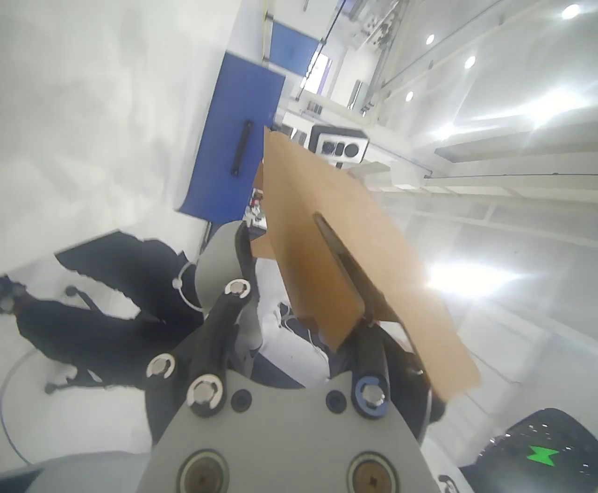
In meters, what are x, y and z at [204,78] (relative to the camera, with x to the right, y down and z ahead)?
(-0.171, -0.335, 0.430)

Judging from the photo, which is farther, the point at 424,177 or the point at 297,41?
the point at 424,177

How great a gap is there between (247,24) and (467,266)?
626.8cm

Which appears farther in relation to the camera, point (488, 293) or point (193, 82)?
point (488, 293)

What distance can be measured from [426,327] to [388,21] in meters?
7.426

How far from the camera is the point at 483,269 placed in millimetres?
4774

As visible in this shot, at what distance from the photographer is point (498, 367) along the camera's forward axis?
4.148 meters

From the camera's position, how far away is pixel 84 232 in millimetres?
230

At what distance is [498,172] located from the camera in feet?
14.743

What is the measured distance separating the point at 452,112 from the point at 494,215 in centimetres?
248.6

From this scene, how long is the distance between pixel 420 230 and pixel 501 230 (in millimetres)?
1821

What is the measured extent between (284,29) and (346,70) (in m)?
2.496

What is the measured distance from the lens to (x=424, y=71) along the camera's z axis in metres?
4.564

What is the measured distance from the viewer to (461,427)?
4.235 m

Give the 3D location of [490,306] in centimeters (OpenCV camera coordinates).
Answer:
(424.5, 127.4, 452.3)

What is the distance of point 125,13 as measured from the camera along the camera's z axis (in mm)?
181

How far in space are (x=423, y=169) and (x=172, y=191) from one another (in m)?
6.920

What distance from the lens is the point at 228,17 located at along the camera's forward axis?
1.400ft

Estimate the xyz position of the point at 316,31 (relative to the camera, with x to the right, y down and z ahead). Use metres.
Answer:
(0.425, -3.609, 3.557)

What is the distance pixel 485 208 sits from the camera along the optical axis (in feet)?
15.987

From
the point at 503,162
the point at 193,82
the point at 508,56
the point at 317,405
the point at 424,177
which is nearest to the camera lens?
the point at 317,405

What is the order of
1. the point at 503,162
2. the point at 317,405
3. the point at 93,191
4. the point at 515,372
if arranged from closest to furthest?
the point at 317,405 → the point at 93,191 → the point at 515,372 → the point at 503,162

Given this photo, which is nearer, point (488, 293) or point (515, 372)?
point (515, 372)
